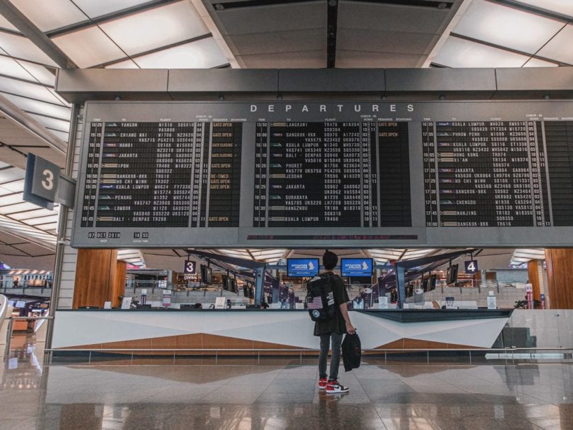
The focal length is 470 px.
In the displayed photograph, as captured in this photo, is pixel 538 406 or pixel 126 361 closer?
pixel 538 406

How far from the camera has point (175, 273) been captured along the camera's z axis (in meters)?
54.4

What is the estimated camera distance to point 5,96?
1122cm

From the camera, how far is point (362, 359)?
8.53 m

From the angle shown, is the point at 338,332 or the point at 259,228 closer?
the point at 338,332

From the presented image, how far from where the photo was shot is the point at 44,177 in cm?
809

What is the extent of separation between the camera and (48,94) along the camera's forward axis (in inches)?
433

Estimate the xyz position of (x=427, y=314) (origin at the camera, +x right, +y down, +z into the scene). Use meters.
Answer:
(2.67, 1.88, 8.67)

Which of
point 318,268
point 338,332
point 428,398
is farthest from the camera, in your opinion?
point 318,268

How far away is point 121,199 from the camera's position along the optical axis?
8.19 meters

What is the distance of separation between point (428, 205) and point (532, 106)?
2684mm

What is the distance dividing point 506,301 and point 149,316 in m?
32.4

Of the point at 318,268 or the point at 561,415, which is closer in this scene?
the point at 561,415

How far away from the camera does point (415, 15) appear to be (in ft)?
24.4

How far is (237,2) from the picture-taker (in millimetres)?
7383

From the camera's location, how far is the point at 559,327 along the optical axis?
29.2ft

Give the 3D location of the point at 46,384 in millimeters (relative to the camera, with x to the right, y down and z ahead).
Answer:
(-2776, 1969, 5689)

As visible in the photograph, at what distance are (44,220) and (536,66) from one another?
21360mm

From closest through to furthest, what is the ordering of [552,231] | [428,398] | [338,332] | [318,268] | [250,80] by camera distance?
[428,398] < [338,332] < [552,231] < [250,80] < [318,268]

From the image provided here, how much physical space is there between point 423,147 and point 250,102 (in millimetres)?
3171

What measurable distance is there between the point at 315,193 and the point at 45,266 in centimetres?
3521

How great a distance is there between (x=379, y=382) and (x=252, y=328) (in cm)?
363

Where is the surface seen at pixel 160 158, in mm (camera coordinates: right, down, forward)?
(-2159, -978, 8283)
